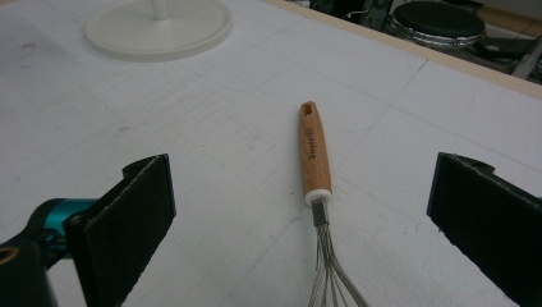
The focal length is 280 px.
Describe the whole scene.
A whisk with a wooden handle lies on a white, slightly marked surface, with its wires pointing toward the camera. Black gripper jaws reach in from the left and right sides. Behind it are a white round base with a post and, past the edge of the surface, a dark round-topped object among some clutter.
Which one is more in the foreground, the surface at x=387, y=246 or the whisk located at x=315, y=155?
surface at x=387, y=246
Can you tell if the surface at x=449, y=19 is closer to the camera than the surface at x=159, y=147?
no
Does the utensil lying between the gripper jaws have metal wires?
Yes, it does.
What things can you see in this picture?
A whisk, a white round base with a post, a dark round-topped object in the background, and black gripper jaws are in view.
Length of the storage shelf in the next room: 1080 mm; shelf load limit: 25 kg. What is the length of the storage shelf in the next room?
1080 mm
